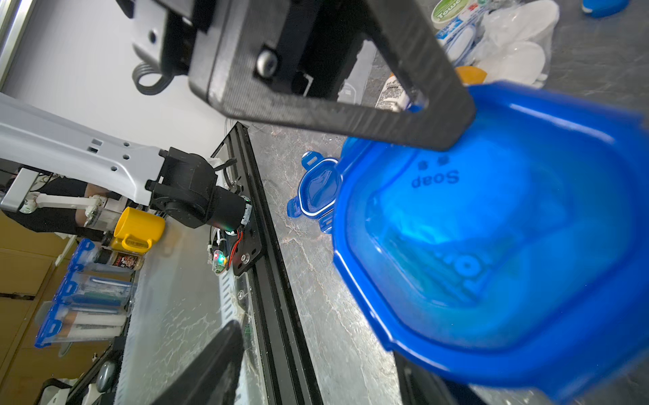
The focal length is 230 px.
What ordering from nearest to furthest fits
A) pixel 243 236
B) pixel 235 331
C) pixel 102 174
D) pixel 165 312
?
pixel 235 331
pixel 102 174
pixel 243 236
pixel 165 312

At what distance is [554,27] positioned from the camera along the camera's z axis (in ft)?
0.68

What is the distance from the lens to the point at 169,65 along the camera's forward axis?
2.86 inches

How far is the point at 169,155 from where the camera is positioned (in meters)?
0.31

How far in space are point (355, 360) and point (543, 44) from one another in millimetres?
324

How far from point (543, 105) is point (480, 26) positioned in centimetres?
24.7

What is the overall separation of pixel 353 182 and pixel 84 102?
678 millimetres

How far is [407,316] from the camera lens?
0.06 m

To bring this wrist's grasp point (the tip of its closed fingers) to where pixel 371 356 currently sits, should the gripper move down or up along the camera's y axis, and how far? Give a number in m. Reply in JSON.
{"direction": "down", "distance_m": 0.078}

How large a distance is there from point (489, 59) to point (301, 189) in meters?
0.25

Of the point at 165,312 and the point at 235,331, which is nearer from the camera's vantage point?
the point at 235,331

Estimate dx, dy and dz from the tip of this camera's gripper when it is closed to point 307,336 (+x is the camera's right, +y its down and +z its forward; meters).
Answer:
(-0.012, 0.088, 0.154)

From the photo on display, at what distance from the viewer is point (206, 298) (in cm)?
39.6

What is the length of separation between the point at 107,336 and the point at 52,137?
576 millimetres

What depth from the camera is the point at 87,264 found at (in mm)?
620

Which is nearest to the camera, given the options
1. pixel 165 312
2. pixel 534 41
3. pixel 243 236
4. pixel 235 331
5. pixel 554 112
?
pixel 554 112

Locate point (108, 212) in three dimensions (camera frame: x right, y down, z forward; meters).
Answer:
(-0.679, 0.034, 0.733)

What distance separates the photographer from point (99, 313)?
0.58 meters

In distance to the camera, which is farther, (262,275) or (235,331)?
(262,275)

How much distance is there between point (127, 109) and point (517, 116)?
69.7 centimetres

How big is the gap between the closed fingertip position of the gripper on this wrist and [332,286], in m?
0.16

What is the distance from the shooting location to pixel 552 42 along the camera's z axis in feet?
0.67

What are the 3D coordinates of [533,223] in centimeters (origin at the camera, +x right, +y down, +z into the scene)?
(5.6, 0.5, 5.9)

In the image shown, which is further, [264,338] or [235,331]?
[264,338]

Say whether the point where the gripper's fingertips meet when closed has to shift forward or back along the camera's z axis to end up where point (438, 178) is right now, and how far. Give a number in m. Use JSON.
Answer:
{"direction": "back", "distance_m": 0.021}

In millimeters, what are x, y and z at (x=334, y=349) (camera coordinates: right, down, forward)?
(17, 138, 225)

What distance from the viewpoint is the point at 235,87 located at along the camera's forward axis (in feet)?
0.22
